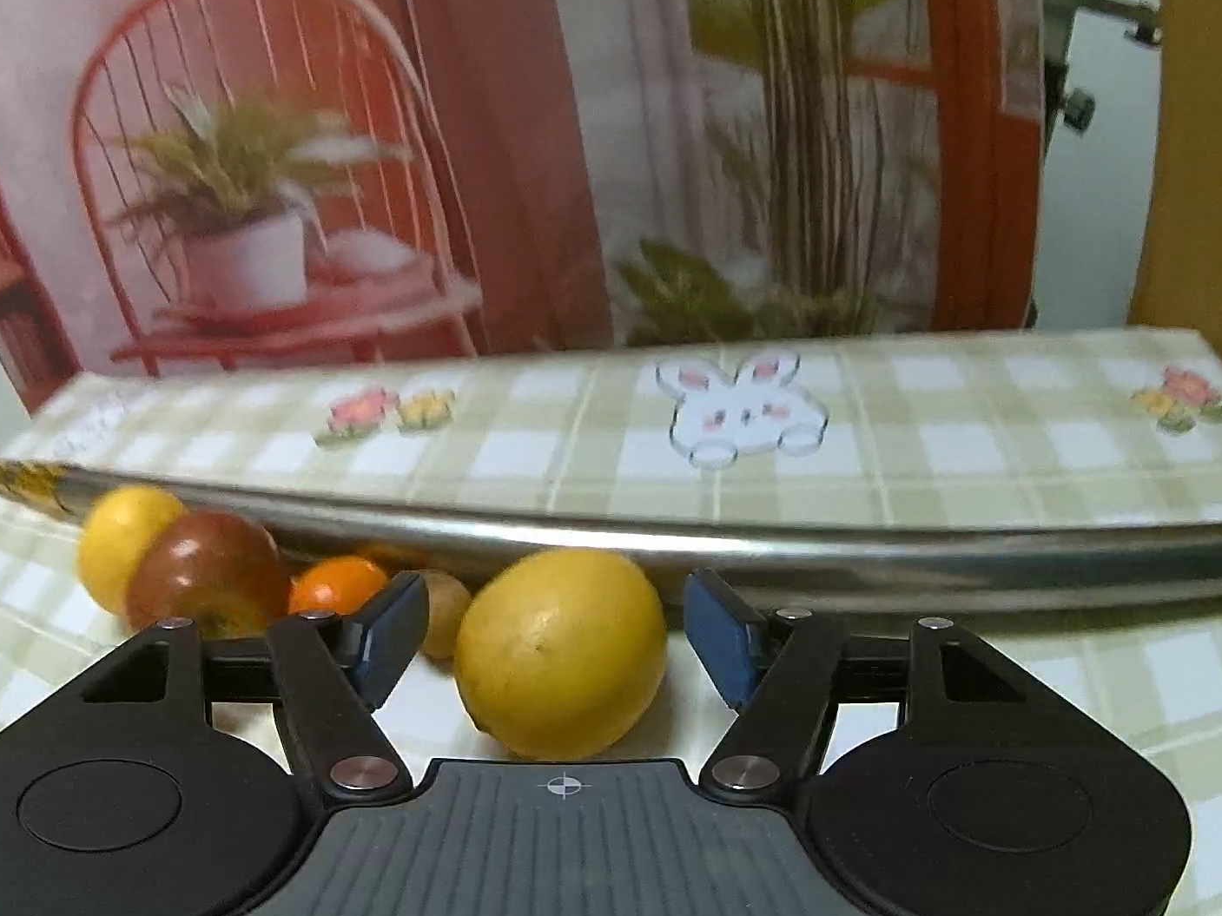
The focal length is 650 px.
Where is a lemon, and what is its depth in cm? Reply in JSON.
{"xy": [564, 641], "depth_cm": 14.8}
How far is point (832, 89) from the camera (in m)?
0.40
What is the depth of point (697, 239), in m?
0.50
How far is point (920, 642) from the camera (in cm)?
8.1
